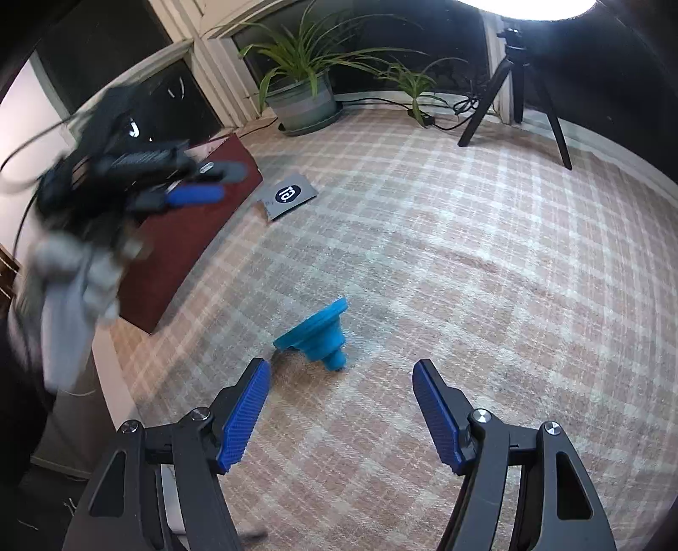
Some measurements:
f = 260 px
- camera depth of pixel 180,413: 22.3 cm
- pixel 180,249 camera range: 31.3 cm
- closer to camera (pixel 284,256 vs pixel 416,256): pixel 416,256
